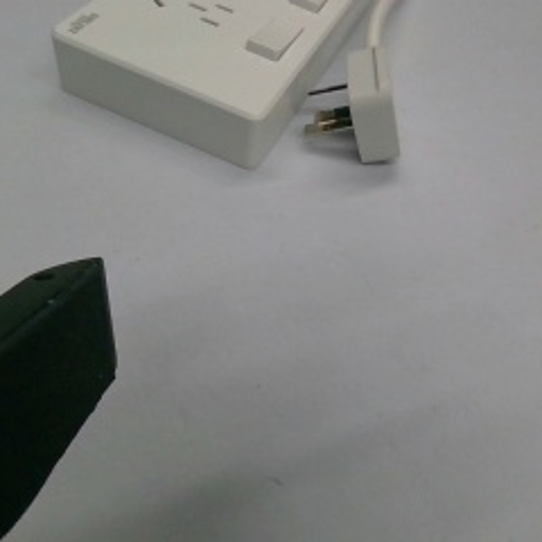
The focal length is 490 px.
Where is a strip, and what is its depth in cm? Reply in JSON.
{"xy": [197, 68], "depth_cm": 17.9}
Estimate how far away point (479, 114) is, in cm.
23.8
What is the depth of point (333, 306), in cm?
16.2
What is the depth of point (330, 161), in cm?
20.0
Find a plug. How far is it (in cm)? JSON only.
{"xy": [373, 107], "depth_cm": 17.8}
